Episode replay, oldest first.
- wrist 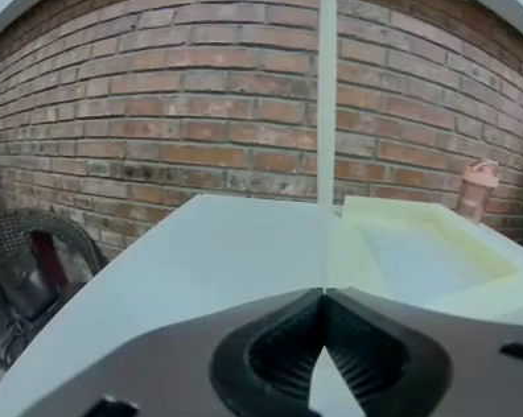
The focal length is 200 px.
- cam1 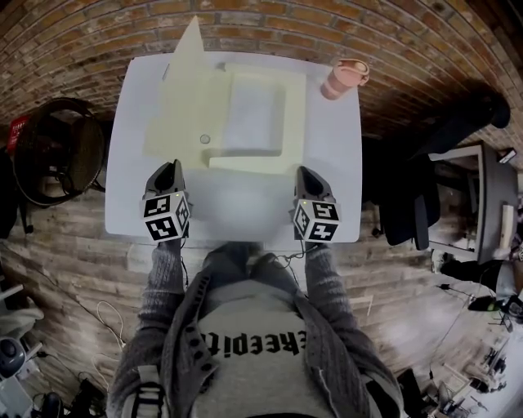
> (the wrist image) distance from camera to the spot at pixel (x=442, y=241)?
10.9 inches
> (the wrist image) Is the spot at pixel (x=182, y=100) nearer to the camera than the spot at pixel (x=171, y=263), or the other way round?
the spot at pixel (x=171, y=263)
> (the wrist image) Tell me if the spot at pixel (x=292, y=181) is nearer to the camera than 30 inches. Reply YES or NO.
YES
